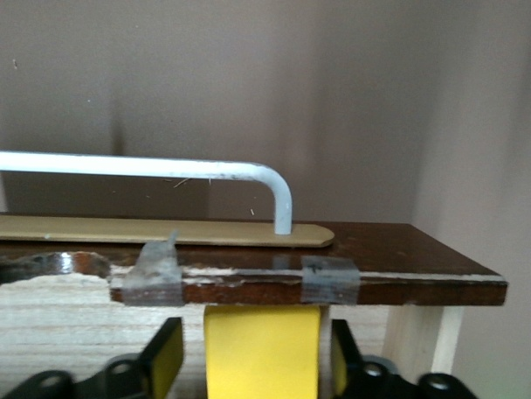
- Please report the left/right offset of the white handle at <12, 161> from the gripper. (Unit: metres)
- Looks like 0.101 m left.
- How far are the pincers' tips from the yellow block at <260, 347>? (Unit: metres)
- Something like 0.020 m.
